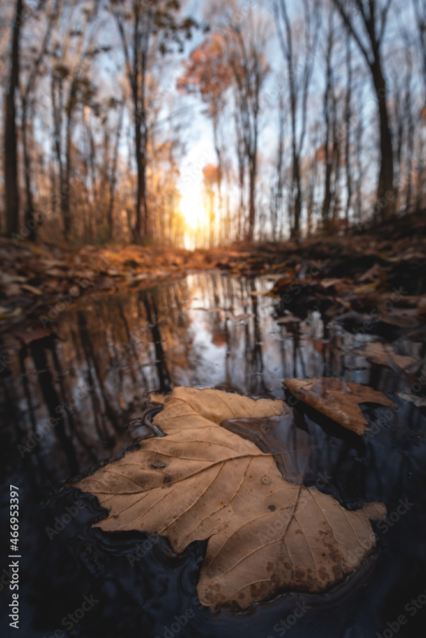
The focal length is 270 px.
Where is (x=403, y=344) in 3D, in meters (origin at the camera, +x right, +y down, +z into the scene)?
(0.95, 0.13, 1.37)

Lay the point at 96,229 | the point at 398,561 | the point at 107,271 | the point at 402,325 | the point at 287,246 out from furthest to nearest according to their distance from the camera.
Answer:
the point at 96,229, the point at 287,246, the point at 107,271, the point at 402,325, the point at 398,561

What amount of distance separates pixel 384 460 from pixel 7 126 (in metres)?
8.42

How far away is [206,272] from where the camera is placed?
6.04 metres

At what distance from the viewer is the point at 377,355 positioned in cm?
125

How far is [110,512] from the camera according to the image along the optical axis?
21.0 inches

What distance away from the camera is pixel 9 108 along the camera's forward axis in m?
5.97

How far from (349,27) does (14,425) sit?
11064 millimetres

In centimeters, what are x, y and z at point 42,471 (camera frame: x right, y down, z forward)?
(-40, 36, 65)

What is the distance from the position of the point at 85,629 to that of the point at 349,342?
1398 mm

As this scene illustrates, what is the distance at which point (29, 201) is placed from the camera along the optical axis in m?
9.55

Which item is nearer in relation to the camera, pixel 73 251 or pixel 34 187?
pixel 73 251

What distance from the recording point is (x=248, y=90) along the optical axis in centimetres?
1581

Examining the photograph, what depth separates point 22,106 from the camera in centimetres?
1291

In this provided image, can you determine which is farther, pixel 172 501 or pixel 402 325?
pixel 402 325

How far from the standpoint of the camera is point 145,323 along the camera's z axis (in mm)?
1966

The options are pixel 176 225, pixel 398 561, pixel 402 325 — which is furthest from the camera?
pixel 176 225

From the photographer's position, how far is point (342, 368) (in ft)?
3.69

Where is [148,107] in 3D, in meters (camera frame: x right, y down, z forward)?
(-3.84, -12.61, 16.36)

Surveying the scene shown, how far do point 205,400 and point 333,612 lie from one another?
1.79 feet

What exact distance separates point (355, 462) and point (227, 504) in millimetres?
311

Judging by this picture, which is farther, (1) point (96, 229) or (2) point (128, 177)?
(2) point (128, 177)

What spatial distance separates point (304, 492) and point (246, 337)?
102 cm
